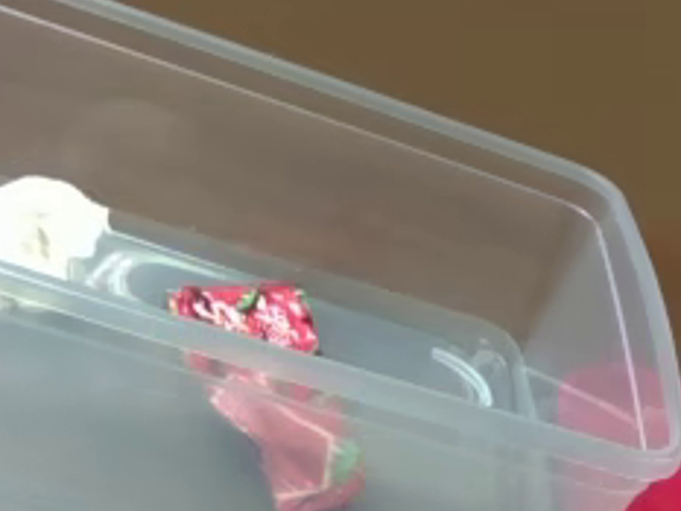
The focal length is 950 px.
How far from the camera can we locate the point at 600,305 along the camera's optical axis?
1.078 feet

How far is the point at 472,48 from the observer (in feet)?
1.911

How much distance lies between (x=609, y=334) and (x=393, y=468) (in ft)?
0.340

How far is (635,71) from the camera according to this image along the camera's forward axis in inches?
22.73

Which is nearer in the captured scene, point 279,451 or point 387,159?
point 279,451

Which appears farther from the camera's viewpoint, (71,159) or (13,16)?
(71,159)

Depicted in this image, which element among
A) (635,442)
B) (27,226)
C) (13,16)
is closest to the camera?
(635,442)

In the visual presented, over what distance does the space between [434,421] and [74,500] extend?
115mm

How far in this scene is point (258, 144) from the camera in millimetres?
398

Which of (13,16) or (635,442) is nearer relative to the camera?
(635,442)

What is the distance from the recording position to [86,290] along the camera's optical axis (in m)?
0.226

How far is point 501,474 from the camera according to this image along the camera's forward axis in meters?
0.245

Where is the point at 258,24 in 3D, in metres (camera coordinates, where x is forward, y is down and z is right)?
(0.591, -0.141, -0.048)

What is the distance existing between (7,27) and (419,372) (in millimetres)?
214

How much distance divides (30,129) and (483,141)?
18.6cm

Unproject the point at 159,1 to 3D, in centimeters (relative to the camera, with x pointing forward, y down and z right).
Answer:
(59.1, -15.3, -10.7)

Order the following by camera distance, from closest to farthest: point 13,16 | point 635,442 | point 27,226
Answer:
point 635,442
point 27,226
point 13,16

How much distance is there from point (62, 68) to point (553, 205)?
8.05 inches

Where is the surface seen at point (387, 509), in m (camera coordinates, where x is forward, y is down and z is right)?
(0.261, 0.070, 0.014)

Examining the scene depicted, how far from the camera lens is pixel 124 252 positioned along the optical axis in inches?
16.45

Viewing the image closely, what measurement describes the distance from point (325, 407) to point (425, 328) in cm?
20.0

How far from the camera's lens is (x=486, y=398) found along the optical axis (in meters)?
0.403

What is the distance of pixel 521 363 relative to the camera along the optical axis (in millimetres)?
417
